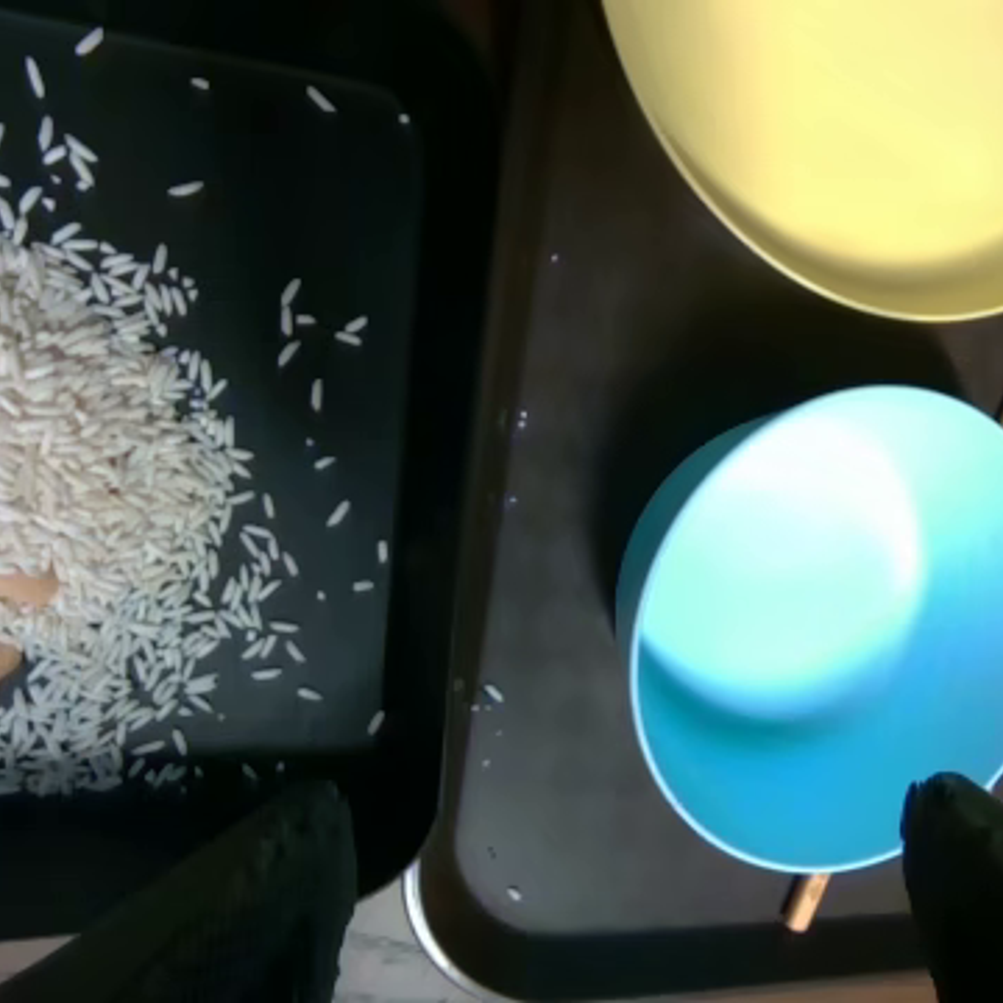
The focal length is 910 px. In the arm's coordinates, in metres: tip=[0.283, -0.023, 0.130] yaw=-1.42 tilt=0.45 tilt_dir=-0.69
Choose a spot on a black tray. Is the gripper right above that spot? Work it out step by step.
Black tray: pixel (352, 207)
Where the gripper would land: (442, 571)
Gap right in the image ~ -0.016 m
Gap up in the image ~ 0.081 m
Image right, in the arm's axes = (cos(yaw), sin(yaw)) = (cos(-1.42), sin(-1.42)) = (0.150, -0.989)
Image up, in the arm's axes = (-sin(yaw), cos(yaw)) = (0.989, 0.150)
Move = gap right * image right + gap up * image up = -0.016 * (0.150, -0.989) + 0.081 * (0.989, 0.150) = (0.078, 0.028) m
New position = tip + move = (0.283, -0.023) + (0.078, 0.028) = (0.361, 0.005) m
Distance to move = sqrt(0.078**2 + 0.028**2) = 0.083 m
Lined up (within 0.02 m)? 0.083 >= 0.02, so no
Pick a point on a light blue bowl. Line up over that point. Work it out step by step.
Light blue bowl: pixel (842, 589)
Where the gripper would land: (442, 571)
Gap right in the image ~ 0.117 m
Gap up in the image ~ -0.017 m
Image right, in the arm's axes = (cos(yaw), sin(yaw)) = (cos(-1.42), sin(-1.42)) = (0.150, -0.989)
Image up, in the arm's axes = (-sin(yaw), cos(yaw)) = (0.989, 0.150)
Move = gap right * image right + gap up * image up = 0.117 * (0.150, -0.989) + (-0.017) * (0.989, 0.150) = (0.001, -0.118) m
New position = tip + move = (0.283, -0.023) + (0.001, -0.118) = (0.284, -0.141) m
Distance to move = sqrt(0.001**2 + (-0.118)**2) = 0.118 m
Already lined up (within 0.02 m)? 0.118 >= 0.02, so no
